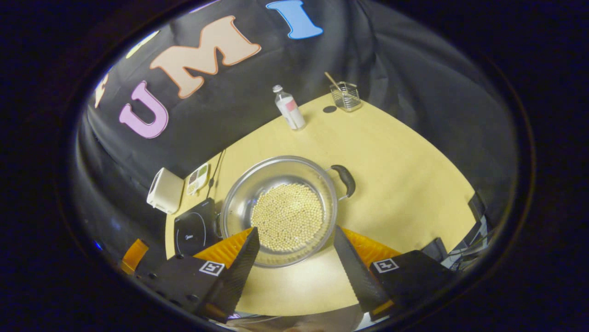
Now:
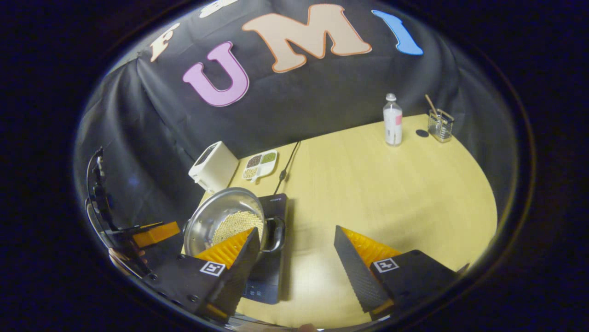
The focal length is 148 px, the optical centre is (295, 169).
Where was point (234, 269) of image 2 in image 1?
on the gripper
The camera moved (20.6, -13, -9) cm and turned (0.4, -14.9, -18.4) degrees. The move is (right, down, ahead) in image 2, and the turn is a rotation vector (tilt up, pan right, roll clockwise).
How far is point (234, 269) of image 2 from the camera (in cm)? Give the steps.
Same point in image 1: it moves with the camera, so can't triangulate
Estimated depth ≈ 7.0 cm
